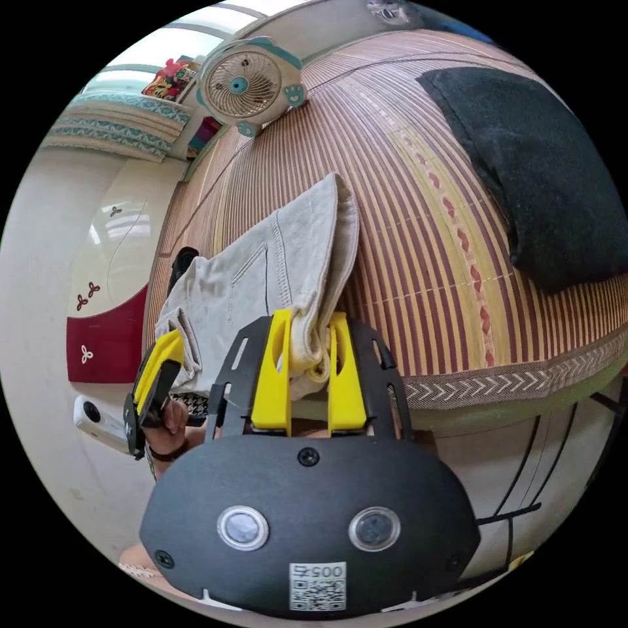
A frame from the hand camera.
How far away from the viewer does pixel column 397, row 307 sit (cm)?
18.7 cm
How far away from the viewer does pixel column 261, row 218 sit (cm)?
33.8 cm
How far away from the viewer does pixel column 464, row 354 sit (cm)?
14.4 cm
